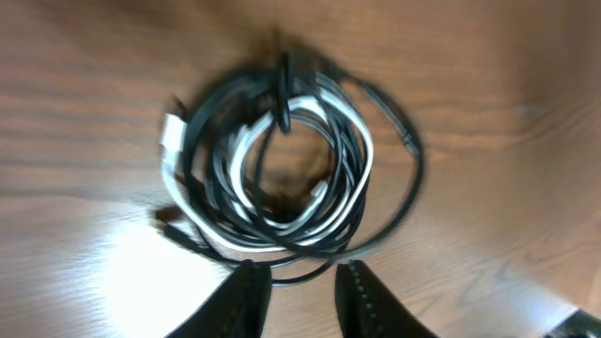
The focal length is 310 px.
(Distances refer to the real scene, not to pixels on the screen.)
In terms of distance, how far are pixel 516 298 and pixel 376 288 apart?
59.0 cm

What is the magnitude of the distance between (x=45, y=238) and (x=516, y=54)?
42.2cm

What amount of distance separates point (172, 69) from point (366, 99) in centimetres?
13.9

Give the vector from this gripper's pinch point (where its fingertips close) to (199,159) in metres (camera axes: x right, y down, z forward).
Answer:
(-0.060, -0.040, 0.086)

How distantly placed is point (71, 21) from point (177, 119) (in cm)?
6.2

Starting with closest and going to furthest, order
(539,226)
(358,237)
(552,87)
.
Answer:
(358,237), (552,87), (539,226)

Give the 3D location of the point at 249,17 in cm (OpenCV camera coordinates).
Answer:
(-3.1, -8.8, 17.5)

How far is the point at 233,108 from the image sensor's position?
0.18 meters

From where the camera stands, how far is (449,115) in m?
0.29

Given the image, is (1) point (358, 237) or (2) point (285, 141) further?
(1) point (358, 237)

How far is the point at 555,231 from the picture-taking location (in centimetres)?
51.8

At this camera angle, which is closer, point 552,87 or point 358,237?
point 358,237

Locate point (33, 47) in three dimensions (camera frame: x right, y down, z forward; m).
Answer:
(-0.118, -0.054, 0.133)

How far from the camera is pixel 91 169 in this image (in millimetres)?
156

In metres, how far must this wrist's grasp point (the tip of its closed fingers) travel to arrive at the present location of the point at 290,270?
0.15

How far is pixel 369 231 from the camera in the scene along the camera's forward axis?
0.28 metres

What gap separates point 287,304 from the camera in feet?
0.82

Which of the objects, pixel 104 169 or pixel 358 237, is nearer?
pixel 104 169

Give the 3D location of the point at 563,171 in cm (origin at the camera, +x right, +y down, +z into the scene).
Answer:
(40.2, 0.3, 46.4)

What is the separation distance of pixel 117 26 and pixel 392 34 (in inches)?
7.15

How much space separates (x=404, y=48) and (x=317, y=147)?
106 millimetres

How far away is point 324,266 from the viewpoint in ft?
0.82

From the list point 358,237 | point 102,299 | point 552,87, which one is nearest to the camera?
point 102,299

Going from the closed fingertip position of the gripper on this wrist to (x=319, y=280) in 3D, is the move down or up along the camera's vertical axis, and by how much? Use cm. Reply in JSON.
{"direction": "down", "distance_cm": 6.1}

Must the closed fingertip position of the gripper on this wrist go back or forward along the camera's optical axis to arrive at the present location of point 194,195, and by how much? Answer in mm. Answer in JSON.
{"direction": "forward", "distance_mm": 83}

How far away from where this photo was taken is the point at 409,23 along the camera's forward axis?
0.23m

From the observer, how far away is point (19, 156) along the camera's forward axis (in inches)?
5.51
